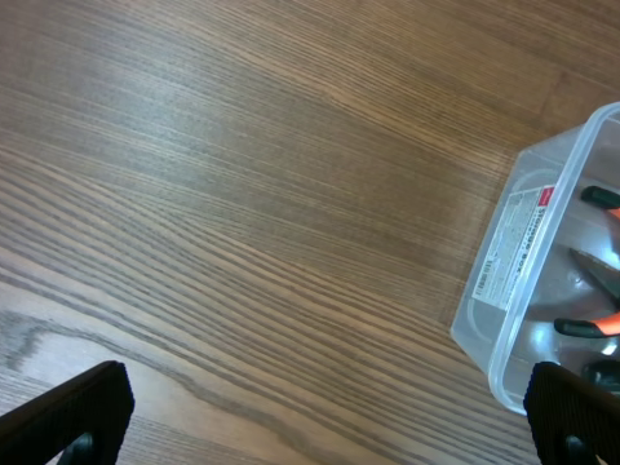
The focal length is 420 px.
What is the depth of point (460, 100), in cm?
32.1
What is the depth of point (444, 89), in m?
0.319
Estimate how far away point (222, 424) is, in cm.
31.8
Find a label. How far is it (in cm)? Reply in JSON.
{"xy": [526, 204], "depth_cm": 26.2}
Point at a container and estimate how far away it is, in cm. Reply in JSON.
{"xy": [496, 336], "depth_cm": 24.2}
